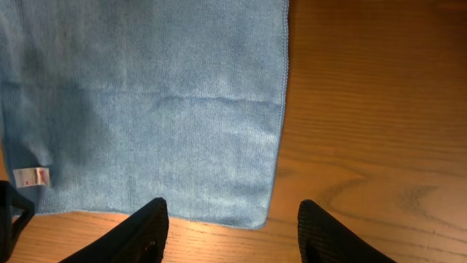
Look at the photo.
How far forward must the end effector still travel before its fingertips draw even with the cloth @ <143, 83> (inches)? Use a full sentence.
The remaining forward travel before the fingers are even with the cloth @ <143, 83> is 7.0 inches.
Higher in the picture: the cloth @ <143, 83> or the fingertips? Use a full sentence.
The cloth @ <143, 83> is higher in the picture.
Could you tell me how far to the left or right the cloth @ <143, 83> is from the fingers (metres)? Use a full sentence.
Relative to the jaws, the side-to-side position of the cloth @ <143, 83> is 0.095 metres left.
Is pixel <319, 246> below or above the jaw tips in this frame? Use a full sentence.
In the frame, pixel <319, 246> is below the jaw tips.
